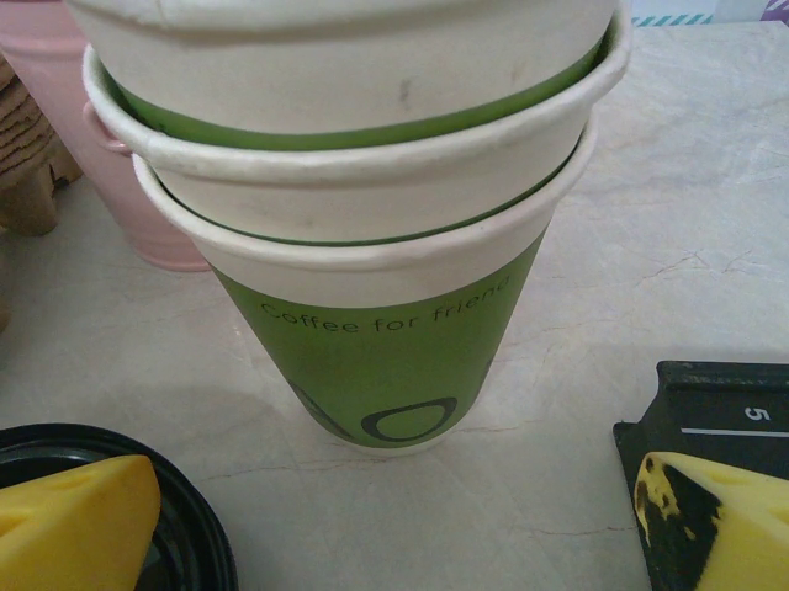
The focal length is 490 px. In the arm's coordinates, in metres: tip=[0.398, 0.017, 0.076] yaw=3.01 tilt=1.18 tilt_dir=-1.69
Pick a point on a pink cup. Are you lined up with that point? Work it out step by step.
Pink cup: pixel (42, 43)
Spot straight below the gripper: (405, 561)
Gap right in the image ≈ -0.103 m
Gap up in the image ≈ 0.118 m
Image right, in the arm's axes = (cos(yaw), sin(yaw)) = (cos(3.01), sin(3.01)) = (-0.991, 0.131)
Image up, in the arm's axes = (-sin(yaw), cos(yaw)) = (-0.131, -0.991)
Move = gap right * image right + gap up * image up = -0.103 * (-0.991, 0.131) + 0.118 * (-0.131, -0.991) = (0.087, -0.130) m
Target = tip + move = (0.398, 0.017) + (0.087, -0.130) = (0.485, -0.113) m
Distance to move = sqrt(0.087^2 + (-0.130)^2) = 0.156 m
Lined up (within 0.02 m)? 0.156 >= 0.02, so no
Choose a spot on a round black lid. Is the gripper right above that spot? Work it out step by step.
Round black lid: pixel (190, 557)
Spot straight below the gripper: (405, 561)
Gap right in the image ≈ -0.047 m
Gap up in the image ≈ -0.007 m
Image right, in the arm's axes = (cos(yaw), sin(yaw)) = (cos(3.01), sin(3.01)) = (-0.991, 0.131)
Image up, in the arm's axes = (-sin(yaw), cos(yaw)) = (-0.131, -0.991)
Move = gap right * image right + gap up * image up = -0.047 * (-0.991, 0.131) + (-0.007) * (-0.131, -0.991) = (0.047, 0.001) m
Target = tip + move = (0.398, 0.017) + (0.047, 0.001) = (0.445, 0.018) m
Distance to move = sqrt(0.047^2 + 0.001^2) = 0.047 m
Lined up (within 0.02 m)? 0.047 >= 0.02, so no
